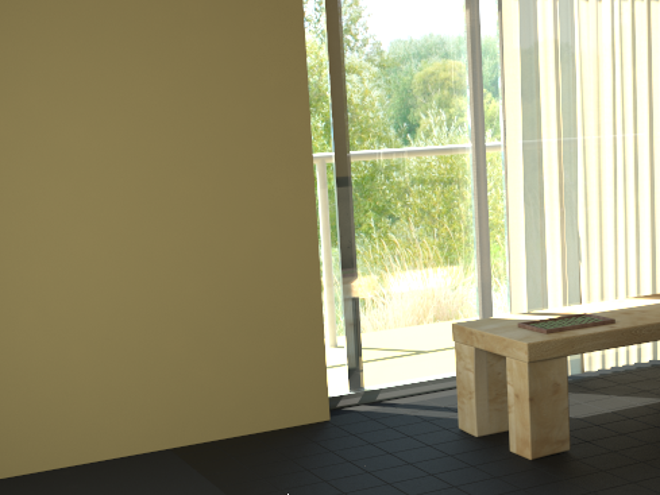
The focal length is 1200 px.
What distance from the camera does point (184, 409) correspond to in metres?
4.45

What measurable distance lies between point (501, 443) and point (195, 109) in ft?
5.30

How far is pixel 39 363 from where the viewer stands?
13.9 feet

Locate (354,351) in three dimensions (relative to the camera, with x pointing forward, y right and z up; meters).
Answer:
(4.89, 0.10, -0.42)

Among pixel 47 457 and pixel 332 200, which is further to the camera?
pixel 332 200

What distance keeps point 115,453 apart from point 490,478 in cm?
140

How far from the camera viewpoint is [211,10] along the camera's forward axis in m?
4.38

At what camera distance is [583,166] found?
5.03m

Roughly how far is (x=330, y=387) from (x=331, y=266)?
0.49 m

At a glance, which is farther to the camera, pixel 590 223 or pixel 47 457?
pixel 590 223

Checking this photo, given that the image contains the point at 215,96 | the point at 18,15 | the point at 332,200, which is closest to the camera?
the point at 18,15

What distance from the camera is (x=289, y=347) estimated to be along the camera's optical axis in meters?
4.59

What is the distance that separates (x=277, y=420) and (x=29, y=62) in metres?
1.57

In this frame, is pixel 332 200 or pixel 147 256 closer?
pixel 147 256

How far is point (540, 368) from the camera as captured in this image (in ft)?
12.9

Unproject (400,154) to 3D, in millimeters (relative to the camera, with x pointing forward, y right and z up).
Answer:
(4907, 288, 380)

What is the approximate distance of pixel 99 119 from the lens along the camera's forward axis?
426 cm

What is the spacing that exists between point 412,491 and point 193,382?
3.58 ft

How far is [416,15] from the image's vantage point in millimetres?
4889

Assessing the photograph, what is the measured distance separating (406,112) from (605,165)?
895 mm

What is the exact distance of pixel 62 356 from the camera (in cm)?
426

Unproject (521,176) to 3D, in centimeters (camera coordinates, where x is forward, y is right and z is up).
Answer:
(489, 79, 30)

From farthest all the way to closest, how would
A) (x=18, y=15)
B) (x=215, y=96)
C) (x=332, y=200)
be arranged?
(x=332, y=200) > (x=215, y=96) > (x=18, y=15)
